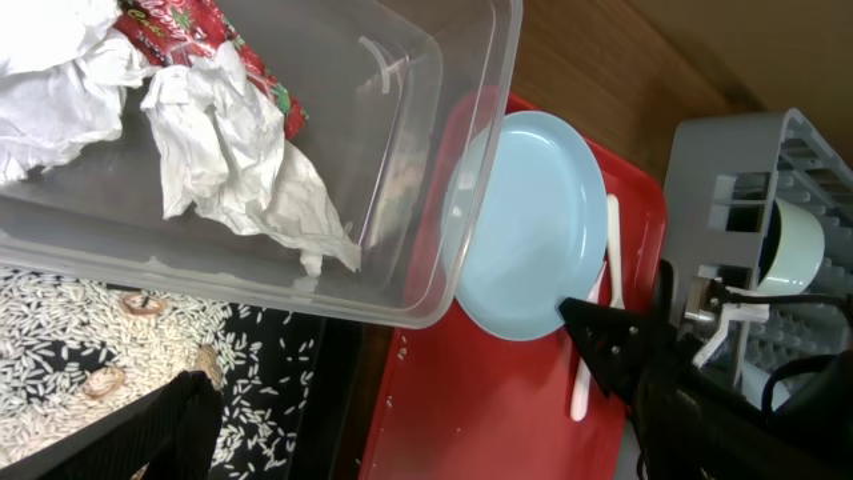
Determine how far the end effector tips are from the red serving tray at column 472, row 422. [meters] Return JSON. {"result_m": 0.289}
